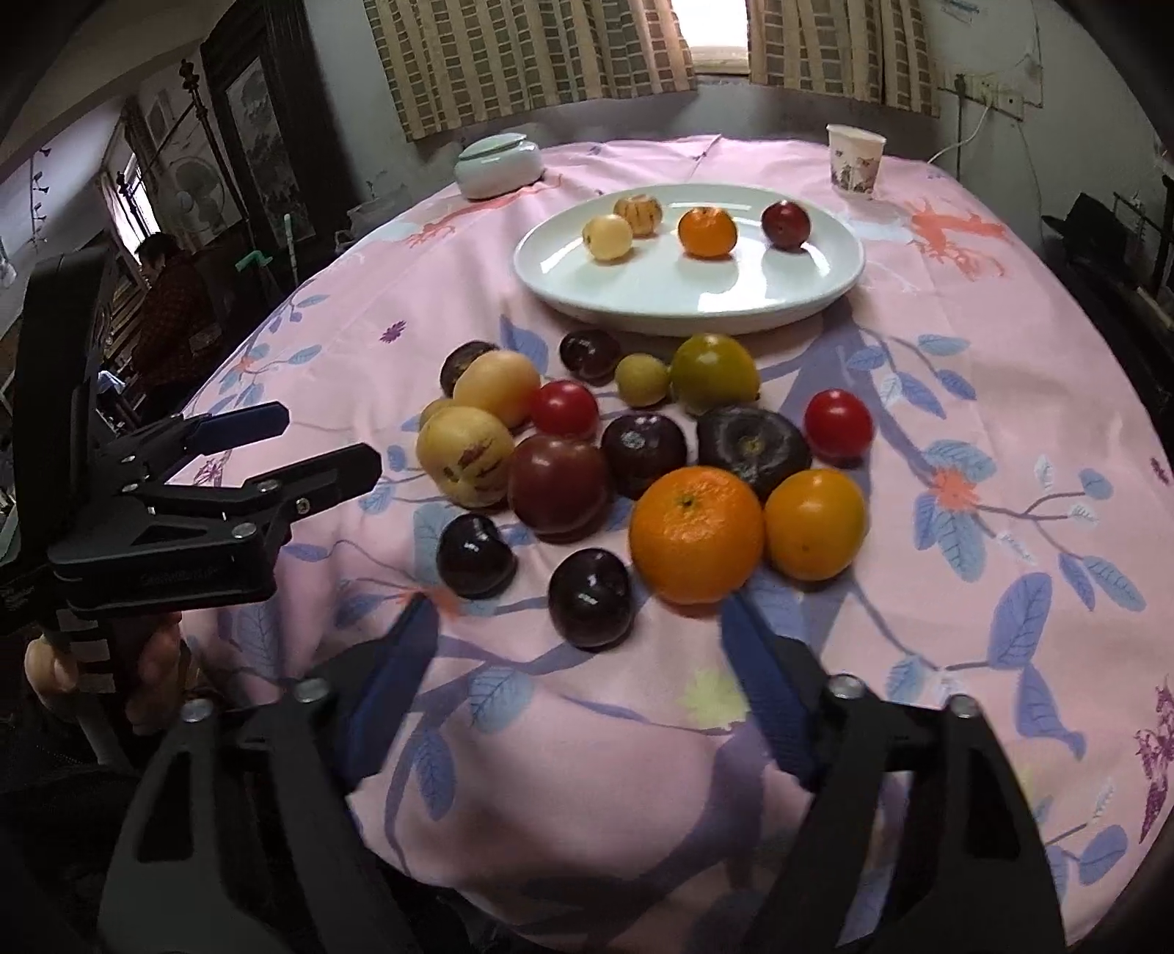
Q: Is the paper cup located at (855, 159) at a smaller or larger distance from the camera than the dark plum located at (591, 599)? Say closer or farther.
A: farther
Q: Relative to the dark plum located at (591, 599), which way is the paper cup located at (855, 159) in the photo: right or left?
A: right
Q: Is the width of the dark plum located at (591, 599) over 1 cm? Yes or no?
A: Yes
